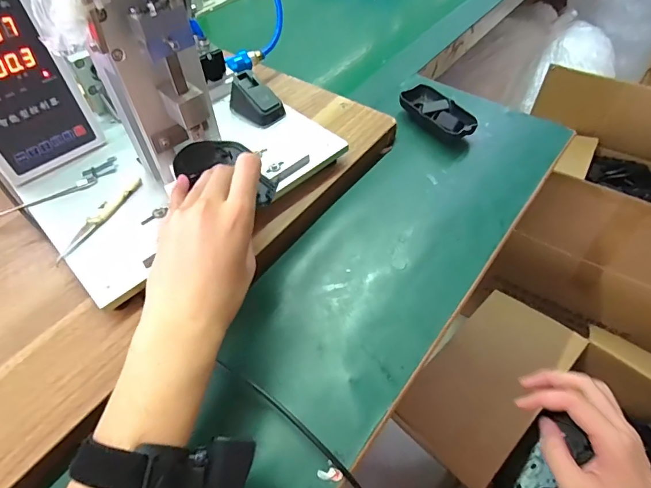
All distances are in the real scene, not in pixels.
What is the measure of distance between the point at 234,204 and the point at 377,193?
23.3 cm

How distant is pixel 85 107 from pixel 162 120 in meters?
0.15

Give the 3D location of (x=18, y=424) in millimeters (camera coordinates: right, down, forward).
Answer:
(-233, 137, 325)

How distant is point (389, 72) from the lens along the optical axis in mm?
700

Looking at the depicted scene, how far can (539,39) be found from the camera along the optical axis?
1.20 metres

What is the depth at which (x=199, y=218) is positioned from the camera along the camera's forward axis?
1.005 feet

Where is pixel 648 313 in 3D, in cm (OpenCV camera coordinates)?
(67.4, 14.6, 89.2)

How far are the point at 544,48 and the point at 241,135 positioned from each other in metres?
1.09

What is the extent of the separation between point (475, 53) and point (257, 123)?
0.99 m

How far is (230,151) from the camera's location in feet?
1.38

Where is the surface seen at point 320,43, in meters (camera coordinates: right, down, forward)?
(-0.015, -0.565, 1.207)

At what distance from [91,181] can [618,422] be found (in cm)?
54.8

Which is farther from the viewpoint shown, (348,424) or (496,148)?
(496,148)

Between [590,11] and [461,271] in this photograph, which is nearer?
[461,271]

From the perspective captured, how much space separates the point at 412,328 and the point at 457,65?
1103 mm

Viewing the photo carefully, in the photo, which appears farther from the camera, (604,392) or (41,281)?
(41,281)

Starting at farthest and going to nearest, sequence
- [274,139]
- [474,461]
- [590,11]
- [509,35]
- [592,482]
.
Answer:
[590,11] → [509,35] → [474,461] → [274,139] → [592,482]

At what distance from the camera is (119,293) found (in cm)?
37.5

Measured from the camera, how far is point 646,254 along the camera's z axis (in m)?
0.80

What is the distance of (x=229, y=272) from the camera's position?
30.5 cm

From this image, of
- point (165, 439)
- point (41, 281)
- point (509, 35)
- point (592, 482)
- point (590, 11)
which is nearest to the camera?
point (165, 439)

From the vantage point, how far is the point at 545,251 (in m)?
0.90

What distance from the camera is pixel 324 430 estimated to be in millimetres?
345
